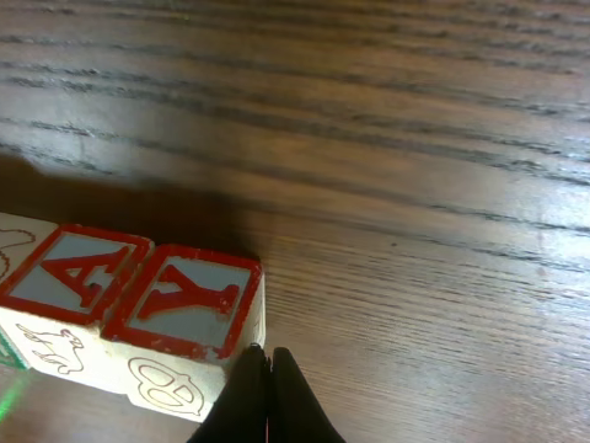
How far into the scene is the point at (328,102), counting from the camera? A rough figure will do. 7 cm
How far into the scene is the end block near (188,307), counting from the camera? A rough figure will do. 9 cm
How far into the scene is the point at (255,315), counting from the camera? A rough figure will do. 10 cm
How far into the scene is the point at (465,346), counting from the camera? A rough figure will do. 11 cm
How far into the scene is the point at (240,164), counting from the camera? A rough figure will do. 8 cm
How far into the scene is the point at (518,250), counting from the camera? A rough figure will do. 8 cm
